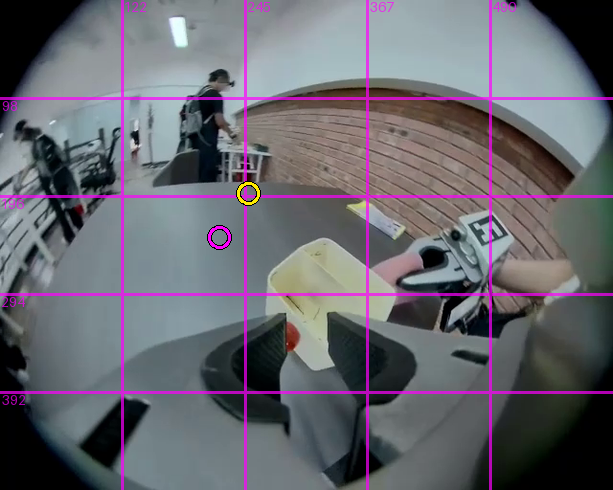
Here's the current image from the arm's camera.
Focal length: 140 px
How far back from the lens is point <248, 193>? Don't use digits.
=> five hundred fourteen millimetres
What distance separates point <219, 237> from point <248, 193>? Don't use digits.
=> two hundred eighty-three millimetres
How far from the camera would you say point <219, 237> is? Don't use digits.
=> two hundred ninety-six millimetres
